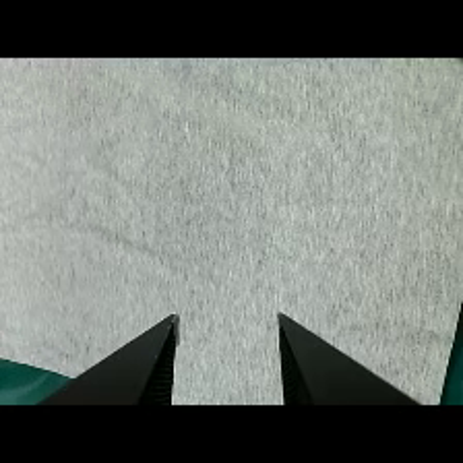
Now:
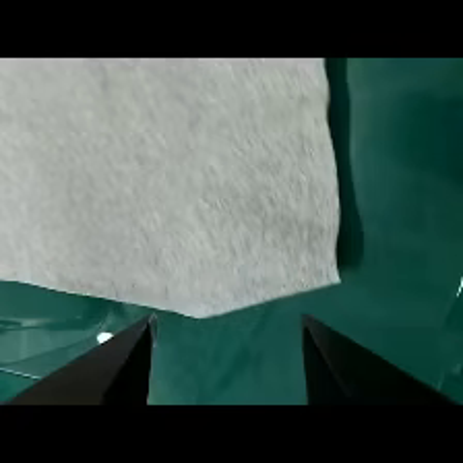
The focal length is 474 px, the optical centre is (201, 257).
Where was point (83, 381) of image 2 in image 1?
on the gripper
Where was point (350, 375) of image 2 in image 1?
on the gripper
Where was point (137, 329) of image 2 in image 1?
on the gripper
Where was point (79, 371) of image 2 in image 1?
on the gripper
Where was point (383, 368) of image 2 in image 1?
on the gripper
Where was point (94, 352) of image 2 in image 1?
on the gripper
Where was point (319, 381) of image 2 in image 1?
on the gripper
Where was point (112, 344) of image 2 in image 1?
on the gripper
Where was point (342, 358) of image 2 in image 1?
on the gripper
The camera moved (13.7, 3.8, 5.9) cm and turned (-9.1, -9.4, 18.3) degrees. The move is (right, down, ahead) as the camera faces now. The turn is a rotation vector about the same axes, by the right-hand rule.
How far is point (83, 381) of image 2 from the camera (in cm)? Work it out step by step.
Match in image 1: it moves with the camera, so can't triangulate
Estimated depth ≈ 11.3 cm
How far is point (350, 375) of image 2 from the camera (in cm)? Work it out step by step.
Match in image 1: it moves with the camera, so can't triangulate
Estimated depth ≈ 12.7 cm
